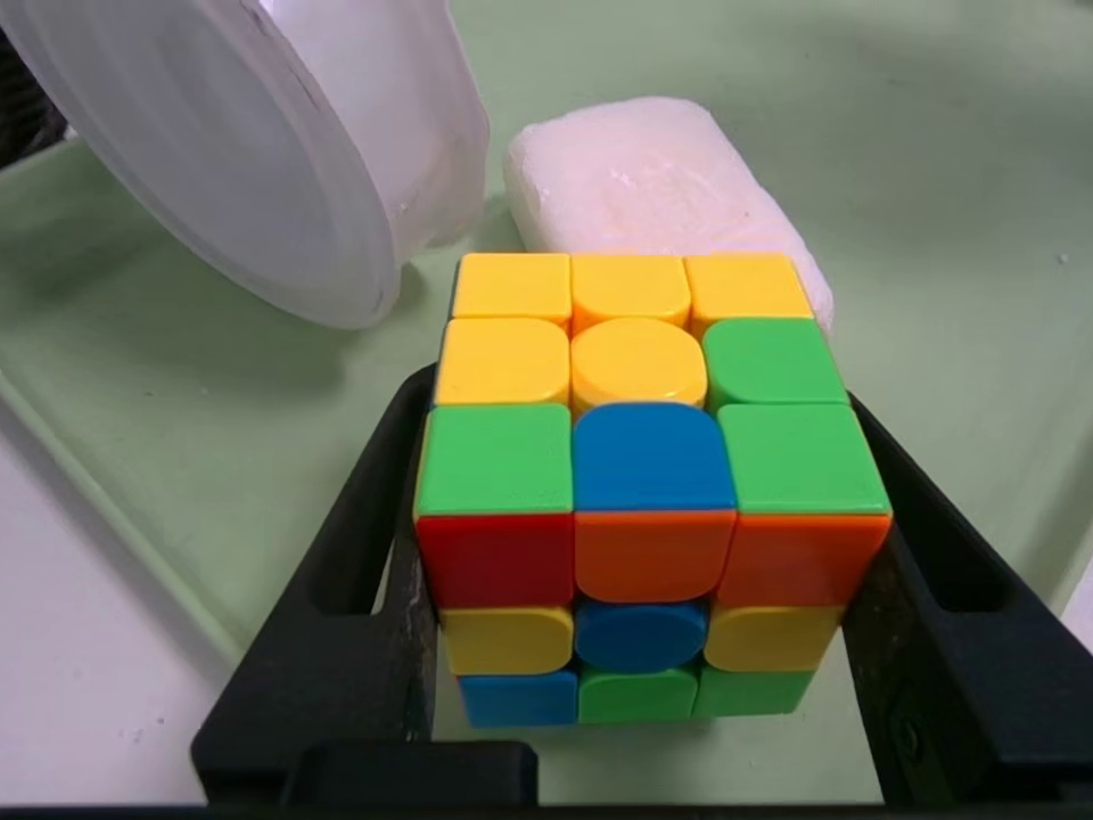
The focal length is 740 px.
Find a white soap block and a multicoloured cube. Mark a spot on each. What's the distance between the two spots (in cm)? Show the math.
White soap block: at (627, 174), depth: about 18.4 cm
Multicoloured cube: at (652, 499), depth: about 9.0 cm
Difference in the image plane: about 7.1 cm
Depth difference = 18.4 - 9.0 = 9.4 cm
Distance = sqrt(difference in the image plane^2 + depth difference^2) = sqrt(7.1^2 + 9.4^2) = 11.8 cm
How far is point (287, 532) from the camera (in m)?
0.16
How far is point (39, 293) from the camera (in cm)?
19.6
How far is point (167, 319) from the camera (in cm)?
19.2
